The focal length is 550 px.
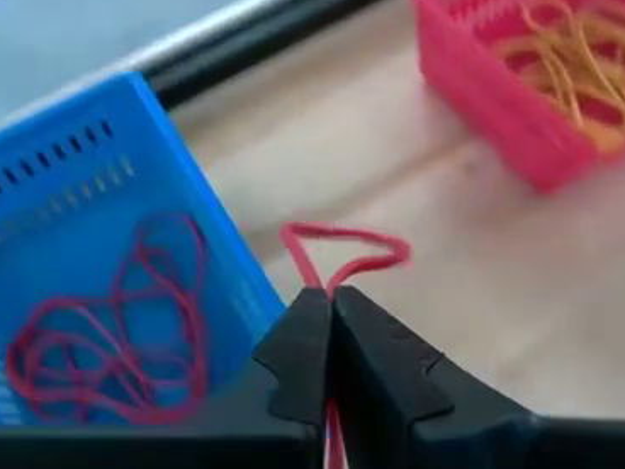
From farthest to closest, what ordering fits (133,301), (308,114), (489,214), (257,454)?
(308,114) → (489,214) → (133,301) → (257,454)

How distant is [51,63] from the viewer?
1387 millimetres

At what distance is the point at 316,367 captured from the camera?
7.2 cm

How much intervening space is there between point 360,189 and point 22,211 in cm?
14.9

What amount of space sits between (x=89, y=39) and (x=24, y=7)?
24.0 centimetres

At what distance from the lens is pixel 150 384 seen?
21.4 centimetres

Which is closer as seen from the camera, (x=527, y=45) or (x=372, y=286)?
(x=372, y=286)

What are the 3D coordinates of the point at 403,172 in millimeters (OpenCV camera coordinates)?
(42, -29, 259)

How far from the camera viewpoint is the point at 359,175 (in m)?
0.258

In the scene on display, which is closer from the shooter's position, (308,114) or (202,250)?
(202,250)

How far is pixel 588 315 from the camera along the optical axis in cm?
23.4

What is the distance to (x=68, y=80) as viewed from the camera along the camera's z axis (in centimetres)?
136.5

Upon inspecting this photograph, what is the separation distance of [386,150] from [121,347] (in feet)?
0.485

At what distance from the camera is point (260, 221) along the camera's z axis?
24.8cm

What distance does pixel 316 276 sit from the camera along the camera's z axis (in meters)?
0.238

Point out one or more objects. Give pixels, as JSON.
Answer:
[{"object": "thin red rubber band", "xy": [342, 254]}]

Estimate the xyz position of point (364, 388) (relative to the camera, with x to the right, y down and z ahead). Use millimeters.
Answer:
(7, 22, 78)

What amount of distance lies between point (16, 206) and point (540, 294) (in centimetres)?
22.4
